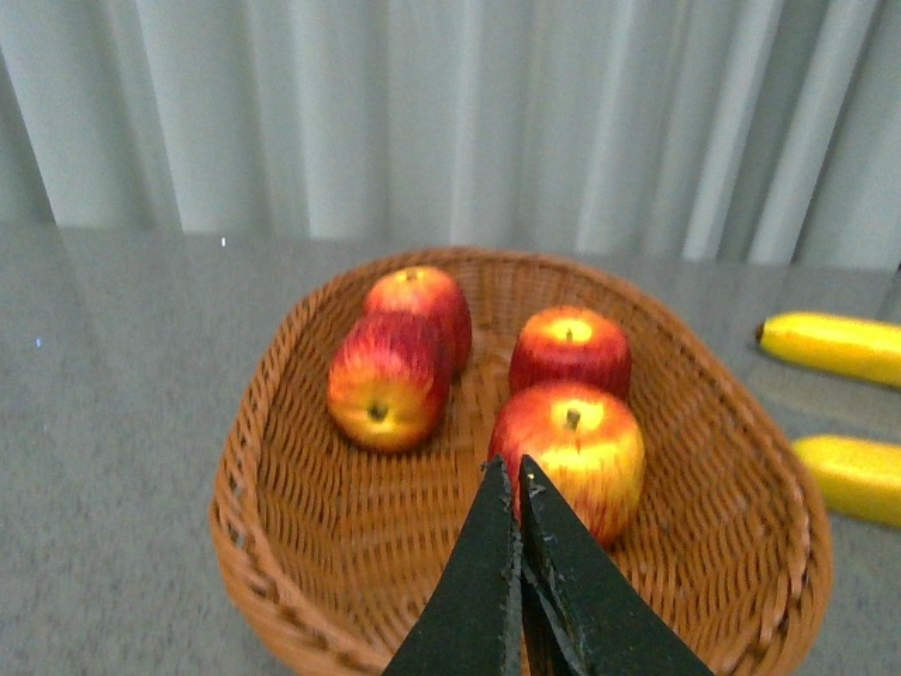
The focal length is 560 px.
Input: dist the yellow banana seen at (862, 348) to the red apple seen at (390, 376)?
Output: 0.347 m
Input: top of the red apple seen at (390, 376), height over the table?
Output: 0.080 m
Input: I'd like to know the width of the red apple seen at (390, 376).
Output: 0.061 m
